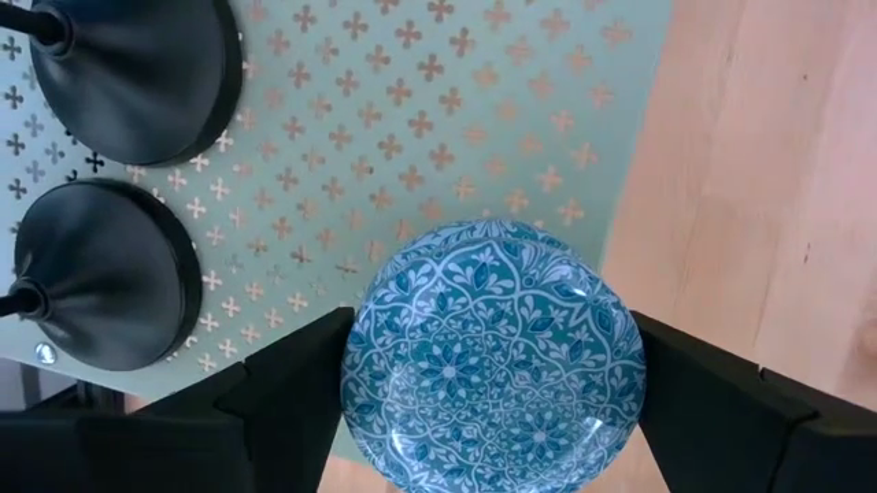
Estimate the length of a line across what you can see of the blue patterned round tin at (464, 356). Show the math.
Real span: about 6.0 cm
Edges: (344, 356), (644, 356)
Span in pixels = 644 - 344 = 300 px
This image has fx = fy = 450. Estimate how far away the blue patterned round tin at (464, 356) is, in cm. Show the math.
Distance from the camera = focal length * real span / span in pixels = 450 * 6.0 / 300 = 9.0 cm
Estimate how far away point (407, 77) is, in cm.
12.9
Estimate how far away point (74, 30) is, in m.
0.115
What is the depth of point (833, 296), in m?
0.243
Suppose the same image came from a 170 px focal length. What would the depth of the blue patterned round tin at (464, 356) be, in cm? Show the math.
Distance from the camera = focal length * real span / span in pixels = 170 * 6.0 / 300 = 3.4 cm
